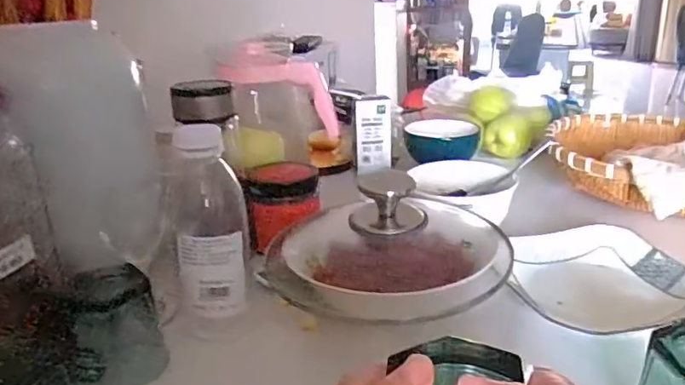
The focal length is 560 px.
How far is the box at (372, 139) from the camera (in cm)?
84.8
